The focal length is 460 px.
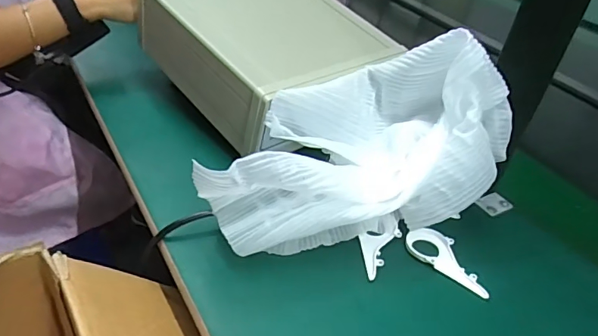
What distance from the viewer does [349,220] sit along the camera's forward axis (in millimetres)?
422

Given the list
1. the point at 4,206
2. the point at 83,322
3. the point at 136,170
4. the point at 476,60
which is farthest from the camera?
the point at 4,206

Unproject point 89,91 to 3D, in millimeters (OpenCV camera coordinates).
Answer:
(-285, -103, 632)

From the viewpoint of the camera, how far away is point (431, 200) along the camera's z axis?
460 mm

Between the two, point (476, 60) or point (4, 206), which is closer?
point (476, 60)

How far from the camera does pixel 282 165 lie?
39.7 centimetres

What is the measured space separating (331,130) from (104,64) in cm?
43.7

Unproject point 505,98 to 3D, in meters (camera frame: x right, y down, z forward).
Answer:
(0.207, -0.070, 0.467)

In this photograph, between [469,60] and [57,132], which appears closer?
[469,60]

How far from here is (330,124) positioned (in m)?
0.501

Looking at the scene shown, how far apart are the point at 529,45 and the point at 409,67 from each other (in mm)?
116

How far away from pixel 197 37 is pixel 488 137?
0.333m

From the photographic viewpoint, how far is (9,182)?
0.720m

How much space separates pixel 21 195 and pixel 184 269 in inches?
18.39

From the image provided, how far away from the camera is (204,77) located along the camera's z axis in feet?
1.788

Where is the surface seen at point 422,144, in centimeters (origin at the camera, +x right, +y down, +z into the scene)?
(12.5, -2.4, 47.4)

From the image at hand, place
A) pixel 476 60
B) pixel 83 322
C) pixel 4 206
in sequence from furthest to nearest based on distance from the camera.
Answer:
pixel 4 206
pixel 476 60
pixel 83 322

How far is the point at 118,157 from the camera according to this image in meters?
0.540

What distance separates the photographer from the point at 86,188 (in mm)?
786

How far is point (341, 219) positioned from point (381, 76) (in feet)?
0.642

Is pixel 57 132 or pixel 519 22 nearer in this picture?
pixel 519 22

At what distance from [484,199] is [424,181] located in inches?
5.59

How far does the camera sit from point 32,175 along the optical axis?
2.417 feet
